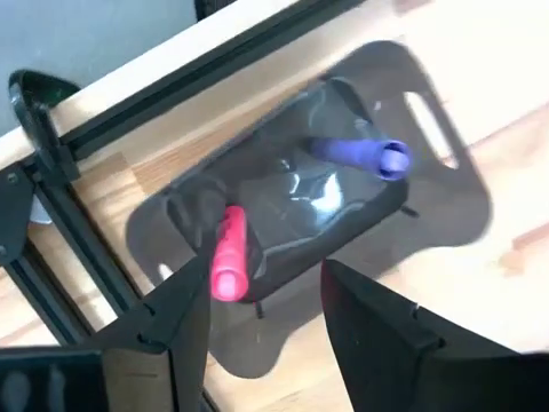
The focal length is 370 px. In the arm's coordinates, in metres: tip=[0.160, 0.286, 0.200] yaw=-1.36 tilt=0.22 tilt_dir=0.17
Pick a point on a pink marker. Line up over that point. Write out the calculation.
Pink marker: at (230, 282)
Where the gripper would land: (249, 202)
Error right in the picture ≈ -0.014 m
Error up in the picture ≈ -0.026 m
Picture right, in the arm's axes = (cos(yaw), sin(yaw)) = (cos(-1.36), sin(-1.36)) = (0.209, -0.978)
Picture up, in the arm's axes = (-sin(yaw), cos(yaw)) = (0.978, 0.209)
Move = error right * picture right + error up * picture up = -0.014 * (0.209, -0.978) + (-0.026) * (0.978, 0.209) = (-0.028, 0.008) m
Goal = tip + move = (0.160, 0.286) + (-0.028, 0.008) = (0.132, 0.294) m
Distance to move = sqrt((-0.028)^2 + 0.008^2) = 0.029 m
Lined up before moving (within 0.02 m)? 0.029 >= 0.02, so no
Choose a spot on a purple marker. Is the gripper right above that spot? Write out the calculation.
Purple marker: at (380, 156)
Where the gripper would land: (249, 202)
Error right in the picture ≈ 0.058 m
Error up in the picture ≈ 0.036 m
Picture right, in the arm's axes = (cos(yaw), sin(yaw)) = (cos(-1.36), sin(-1.36)) = (0.209, -0.978)
Picture up, in the arm's axes = (-sin(yaw), cos(yaw)) = (0.978, 0.209)
Move = error right * picture right + error up * picture up = 0.058 * (0.209, -0.978) + 0.036 * (0.978, 0.209) = (0.047, -0.049) m
Goal = tip + move = (0.160, 0.286) + (0.047, -0.049) = (0.207, 0.237) m
Distance to move = sqrt(0.047^2 + (-0.049)^2) = 0.068 m
Lined up (within 0.02 m)? 0.068 >= 0.02, so no
